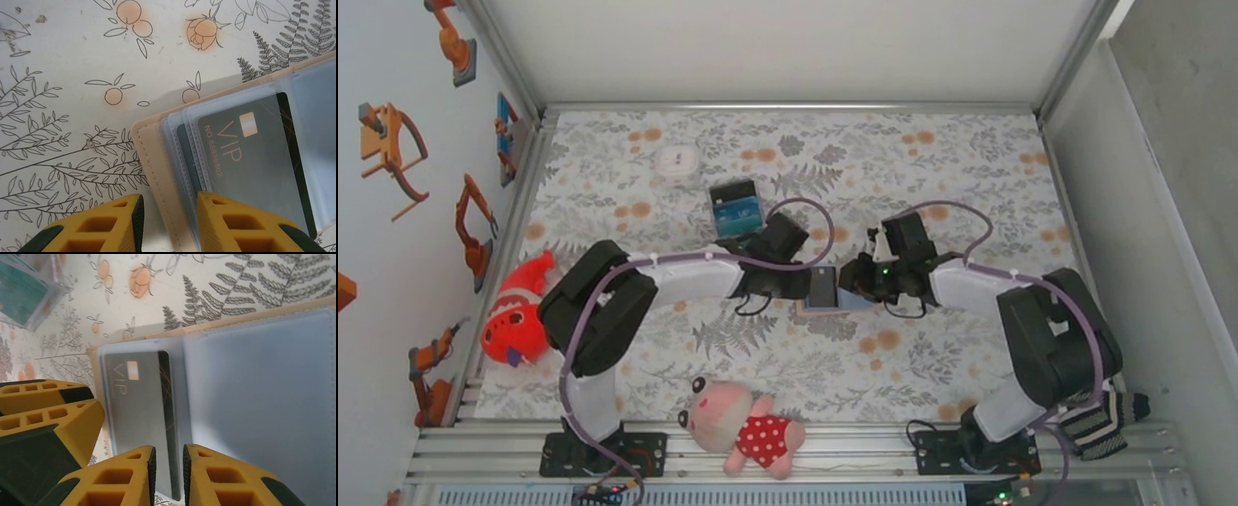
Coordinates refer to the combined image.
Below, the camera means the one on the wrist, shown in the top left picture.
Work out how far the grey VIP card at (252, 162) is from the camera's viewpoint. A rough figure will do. 103 mm.
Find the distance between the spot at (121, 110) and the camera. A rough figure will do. 100 mm.
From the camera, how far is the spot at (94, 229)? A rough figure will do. 72 mm.
